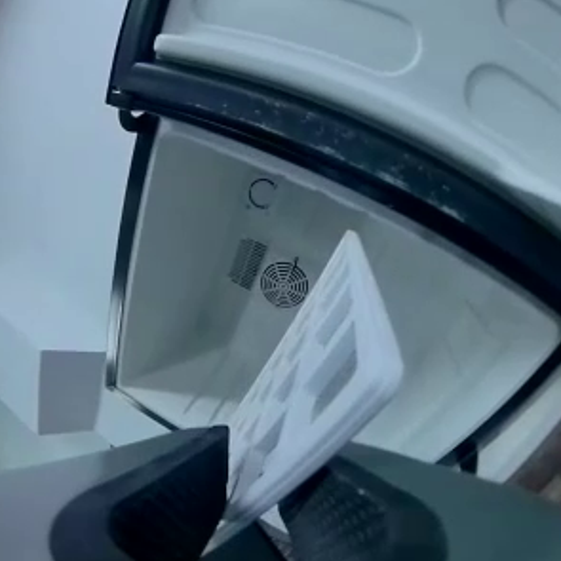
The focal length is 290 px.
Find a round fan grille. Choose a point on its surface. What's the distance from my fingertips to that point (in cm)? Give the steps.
Where the fingertips would meet: at (228, 430), depth ≈ 10.7 cm
Round fan grille: at (282, 284), depth ≈ 47.6 cm
Ahead = object depth - fingertip depth = 47.6 - 10.7 = 36.9 cm
Right of the fingertips ≈ 6.7 cm
Down from the fingertips ≈ -7.1 cm
Distance = √(ahead² + right² + down²) = √(36.9² + 6.7² + (-7.1)²) = 38.2 cm
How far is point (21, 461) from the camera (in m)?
1.47
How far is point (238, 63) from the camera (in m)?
0.14
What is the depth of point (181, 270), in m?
0.40
